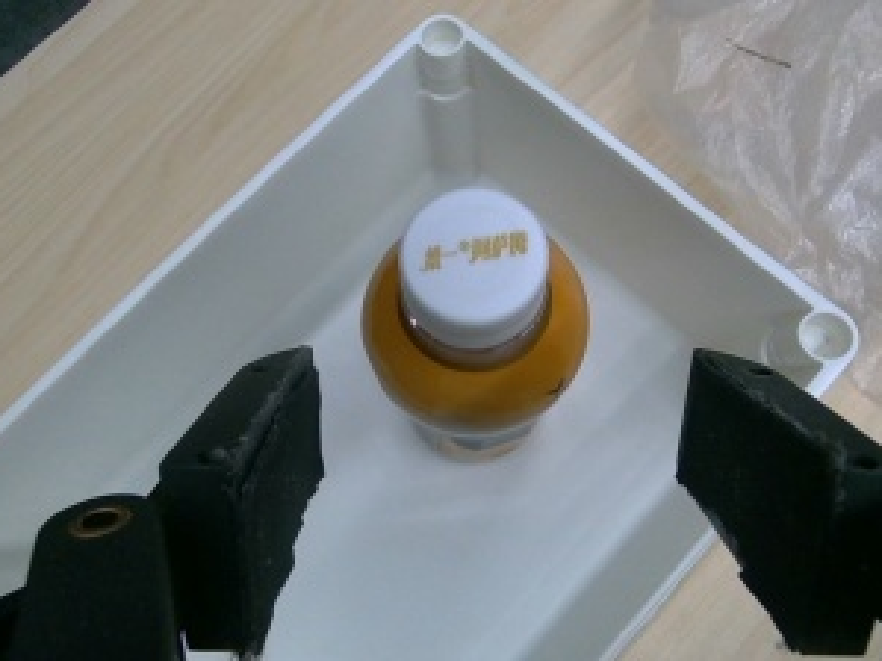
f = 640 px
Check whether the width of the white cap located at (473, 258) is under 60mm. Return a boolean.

true

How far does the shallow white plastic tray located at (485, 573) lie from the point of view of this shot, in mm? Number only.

271

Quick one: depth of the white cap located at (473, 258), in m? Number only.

0.13

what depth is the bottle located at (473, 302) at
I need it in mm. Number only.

126

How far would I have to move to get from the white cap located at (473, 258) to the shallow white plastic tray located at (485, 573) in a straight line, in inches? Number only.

7

